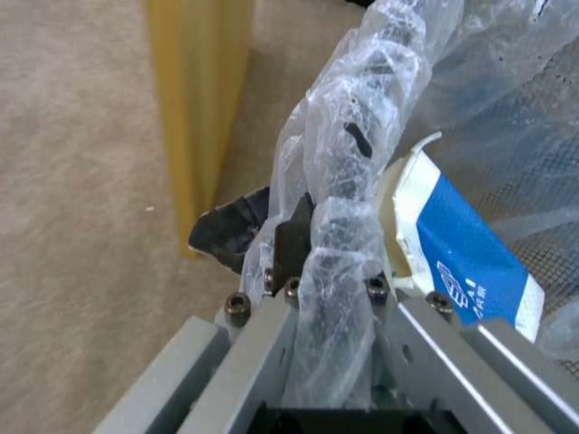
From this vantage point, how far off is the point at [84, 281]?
About 14.9 inches
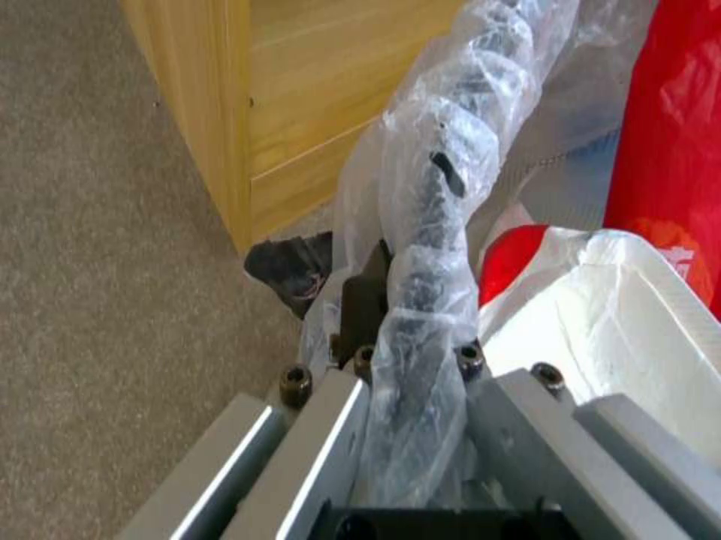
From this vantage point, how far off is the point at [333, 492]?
About 3.1 inches
